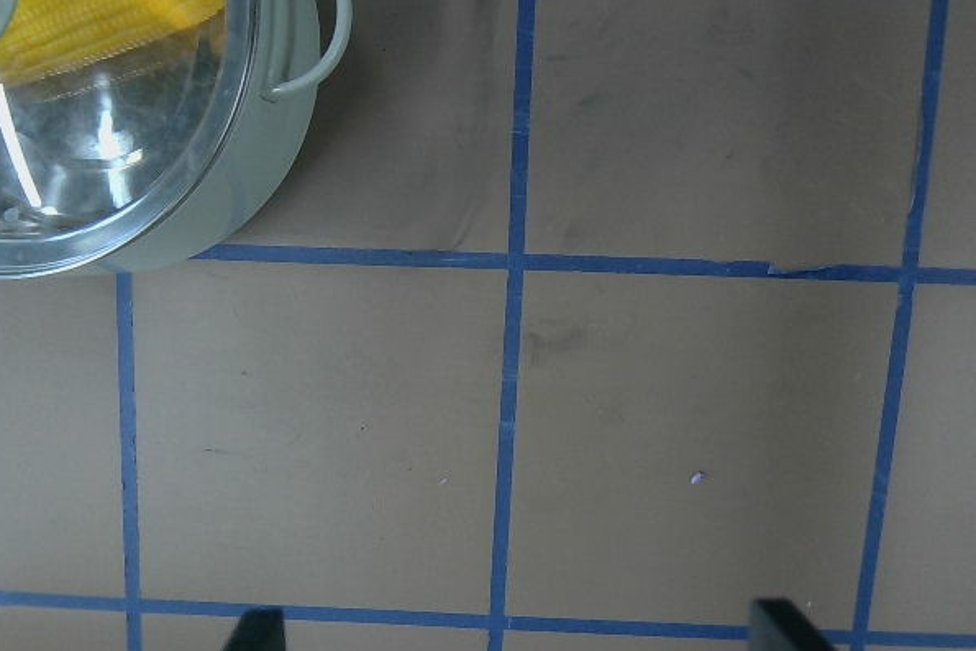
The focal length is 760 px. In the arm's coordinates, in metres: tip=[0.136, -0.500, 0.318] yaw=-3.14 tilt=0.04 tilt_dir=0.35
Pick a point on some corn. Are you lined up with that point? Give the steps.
Corn: at (95, 2)
Going straight down, the gripper lands at: (493, 378)
Error right in the image: about -0.187 m
Error up in the image: about 0.199 m
Image right, in the arm's axes = (cos(yaw), sin(yaw)) = (cos(-3.14), sin(-3.14)) = (-1.000, -0.002)
Image up, in the arm's axes = (-sin(yaw), cos(yaw)) = (0.002, -1.000)
Move = error right * image right + error up * image up = -0.187 * (-1.000, -0.002) + 0.199 * (0.002, -1.000) = (0.187, -0.199) m
Target = tip + move = (0.136, -0.500) + (0.187, -0.199) = (0.323, -0.699) m
Distance to move = sqrt(0.187^2 + (-0.199)^2) = 0.273 m
Lined up (within 0.02 m)? 0.273 >= 0.02, so no
